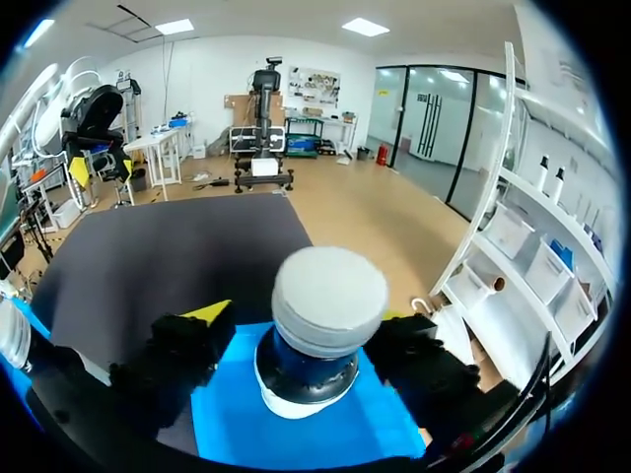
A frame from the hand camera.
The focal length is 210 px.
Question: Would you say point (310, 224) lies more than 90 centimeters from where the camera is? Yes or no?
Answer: Yes.

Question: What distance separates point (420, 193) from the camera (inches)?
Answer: 116.6 inches.

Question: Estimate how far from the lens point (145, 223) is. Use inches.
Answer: 15.7 inches.

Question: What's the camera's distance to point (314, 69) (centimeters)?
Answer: 320.9 centimeters.

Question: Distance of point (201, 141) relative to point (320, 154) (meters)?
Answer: 2.403 meters.

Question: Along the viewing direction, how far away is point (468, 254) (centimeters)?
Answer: 105.2 centimeters.

